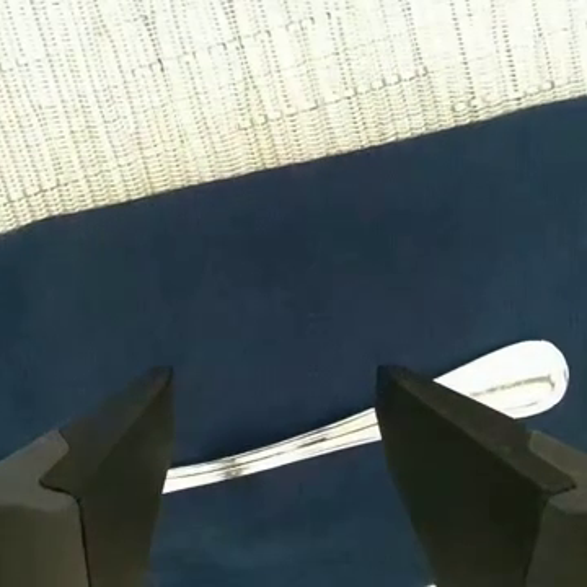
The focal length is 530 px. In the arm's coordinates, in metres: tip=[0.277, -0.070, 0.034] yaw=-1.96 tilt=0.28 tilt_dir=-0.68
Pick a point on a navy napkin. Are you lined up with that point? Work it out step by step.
Navy napkin: at (194, 310)
Where the gripper would land: (261, 361)
Offset right in the image ~ -0.018 m
Offset up in the image ~ 0.014 m
Image right, in the arm's axes = (cos(yaw), sin(yaw)) = (cos(-1.96), sin(-1.96)) = (-0.379, -0.925)
Image up, in the arm's axes = (-sin(yaw), cos(yaw)) = (0.925, -0.379)
Move = offset right * image right + offset up * image up = -0.018 * (-0.379, -0.925) + 0.014 * (0.925, -0.379) = (0.020, 0.011) m
Target = tip + move = (0.277, -0.070) + (0.020, 0.011) = (0.297, -0.059) m
Distance to move = sqrt(0.020**2 + 0.011**2) = 0.023 m
Lined up (within 0.02 m)? 0.023 >= 0.02, so no
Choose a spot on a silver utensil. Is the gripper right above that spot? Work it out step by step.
Silver utensil: at (353, 431)
Where the gripper would land: (261, 361)
Offset right in the image ~ 0.025 m
Offset up in the image ~ -0.020 m
Image right, in the arm's axes = (cos(yaw), sin(yaw)) = (cos(-1.96), sin(-1.96)) = (-0.379, -0.925)
Image up, in the arm's axes = (-sin(yaw), cos(yaw)) = (0.925, -0.379)
Move = offset right * image right + offset up * image up = 0.025 * (-0.379, -0.925) + (-0.020) * (0.925, -0.379) = (-0.028, -0.016) m
Target = tip + move = (0.277, -0.070) + (-0.028, -0.016) = (0.249, -0.086) m
Distance to move = sqrt((-0.028)**2 + (-0.016)**2) = 0.032 m
Lined up (within 0.02 m)? 0.032 >= 0.02, so no
